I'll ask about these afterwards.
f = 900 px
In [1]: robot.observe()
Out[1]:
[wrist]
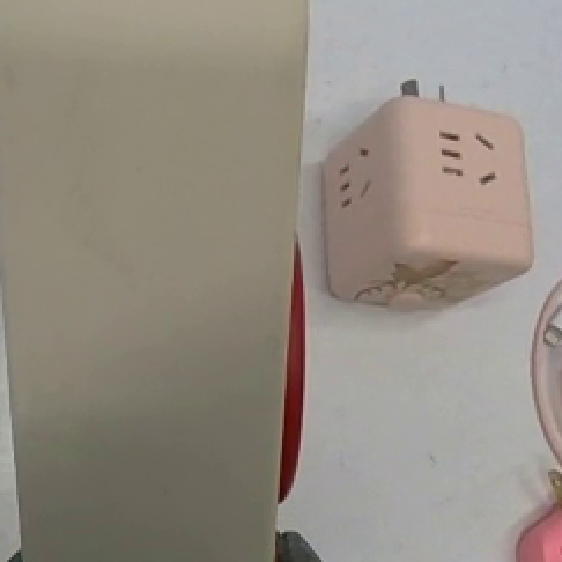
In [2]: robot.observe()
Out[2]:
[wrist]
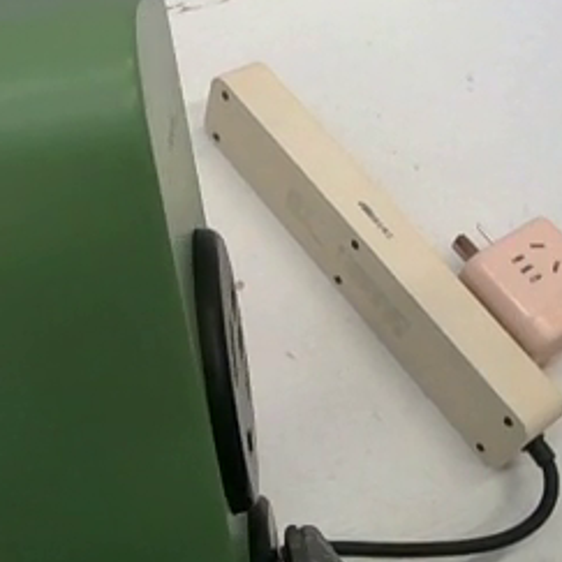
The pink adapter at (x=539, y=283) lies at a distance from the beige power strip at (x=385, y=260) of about 0.07 m.
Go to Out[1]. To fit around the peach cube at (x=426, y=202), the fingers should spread 0.07 m.
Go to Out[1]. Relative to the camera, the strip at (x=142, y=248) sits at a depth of 0.08 m.
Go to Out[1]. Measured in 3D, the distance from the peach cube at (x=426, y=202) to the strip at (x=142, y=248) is 0.23 m.
